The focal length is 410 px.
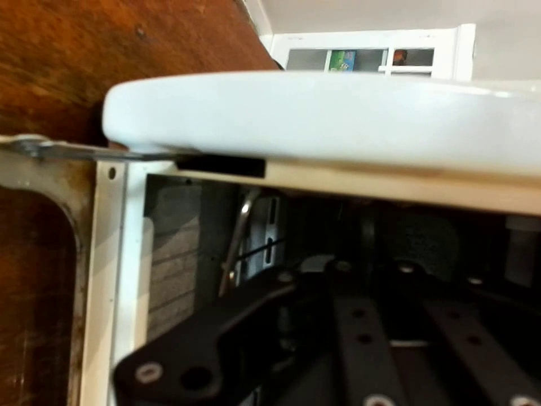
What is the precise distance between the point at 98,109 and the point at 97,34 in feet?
0.094

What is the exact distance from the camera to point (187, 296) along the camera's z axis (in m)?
0.205

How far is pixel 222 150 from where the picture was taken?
0.126 meters

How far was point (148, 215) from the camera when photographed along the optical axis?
5.80 inches

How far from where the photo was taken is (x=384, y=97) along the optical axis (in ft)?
0.348

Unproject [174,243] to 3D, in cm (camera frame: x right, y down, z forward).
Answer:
(-4.4, 1.8, 18.9)

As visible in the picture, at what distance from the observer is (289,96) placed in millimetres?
114

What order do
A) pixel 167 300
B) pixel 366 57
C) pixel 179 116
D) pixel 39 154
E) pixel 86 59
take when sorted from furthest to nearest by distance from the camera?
pixel 366 57, pixel 167 300, pixel 86 59, pixel 179 116, pixel 39 154

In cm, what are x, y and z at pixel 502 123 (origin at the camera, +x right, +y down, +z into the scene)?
(5.5, -1.9, 9.8)

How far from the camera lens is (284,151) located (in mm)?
118

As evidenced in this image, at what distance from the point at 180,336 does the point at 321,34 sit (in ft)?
7.200

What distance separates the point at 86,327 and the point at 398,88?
11.9cm

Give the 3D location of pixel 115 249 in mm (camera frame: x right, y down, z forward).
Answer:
(-51, 15, 138)

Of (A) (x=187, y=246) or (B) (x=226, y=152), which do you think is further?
(A) (x=187, y=246)

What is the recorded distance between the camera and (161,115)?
0.126 meters

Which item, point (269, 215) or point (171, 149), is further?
point (269, 215)

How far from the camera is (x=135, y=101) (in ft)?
0.422

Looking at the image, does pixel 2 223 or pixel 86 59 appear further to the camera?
pixel 86 59

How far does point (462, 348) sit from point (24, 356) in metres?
0.142

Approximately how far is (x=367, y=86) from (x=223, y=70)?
0.170 m

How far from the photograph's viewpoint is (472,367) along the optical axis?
7.8 centimetres

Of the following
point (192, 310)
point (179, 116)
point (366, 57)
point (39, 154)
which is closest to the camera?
point (39, 154)
